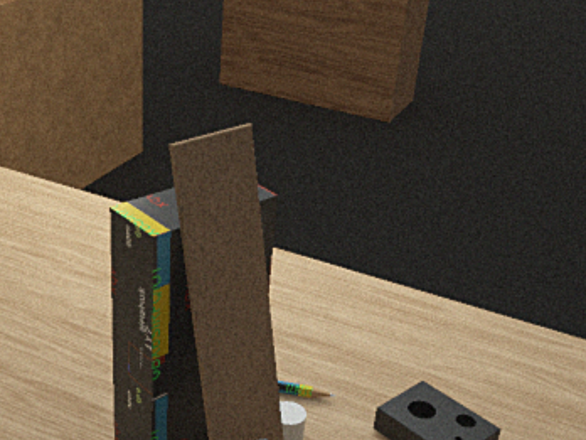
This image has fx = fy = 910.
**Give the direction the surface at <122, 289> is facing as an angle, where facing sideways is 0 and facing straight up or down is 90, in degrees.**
about 0 degrees

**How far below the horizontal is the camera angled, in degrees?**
about 27 degrees

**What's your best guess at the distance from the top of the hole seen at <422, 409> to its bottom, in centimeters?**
about 1.2 centimetres

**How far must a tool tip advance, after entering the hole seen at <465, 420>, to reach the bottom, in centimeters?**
about 0.9 centimetres

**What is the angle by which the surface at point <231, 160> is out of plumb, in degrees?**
about 15 degrees

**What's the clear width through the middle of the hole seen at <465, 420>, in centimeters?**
about 1.5 centimetres

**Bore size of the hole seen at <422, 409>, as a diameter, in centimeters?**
about 2.2 centimetres

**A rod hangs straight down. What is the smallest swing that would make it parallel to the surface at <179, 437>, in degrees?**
about 0 degrees

